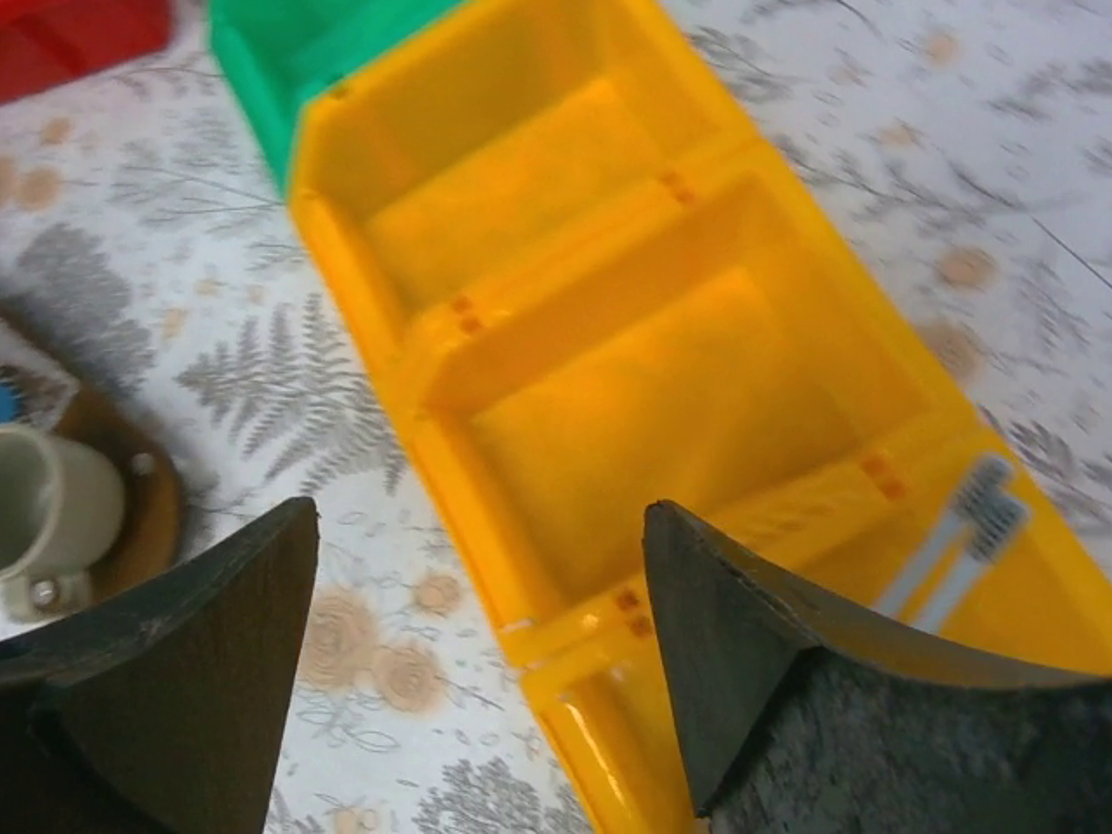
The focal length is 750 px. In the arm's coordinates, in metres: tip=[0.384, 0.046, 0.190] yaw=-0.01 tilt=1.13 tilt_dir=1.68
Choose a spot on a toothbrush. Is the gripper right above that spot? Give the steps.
Toothbrush: pixel (989, 473)
Spot straight below the gripper: (591, 566)
Error right in the picture ≈ 0.127 m
Error up in the picture ≈ 0.020 m
Picture right, in the arm's axes = (cos(yaw), sin(yaw)) = (cos(-0.01), sin(-0.01)) = (1.000, -0.010)
Picture up, in the arm's axes = (-sin(yaw), cos(yaw)) = (0.010, 1.000)
Move = error right * picture right + error up * picture up = 0.127 * (1.000, -0.010) + 0.020 * (0.010, 1.000) = (0.127, 0.019) m
Goal = tip + move = (0.384, 0.046) + (0.127, 0.019) = (0.511, 0.065) m
Length of the move = sqrt(0.127^2 + 0.019^2) = 0.128 m
Lined up (within 0.02 m)? 0.128 >= 0.02, so no
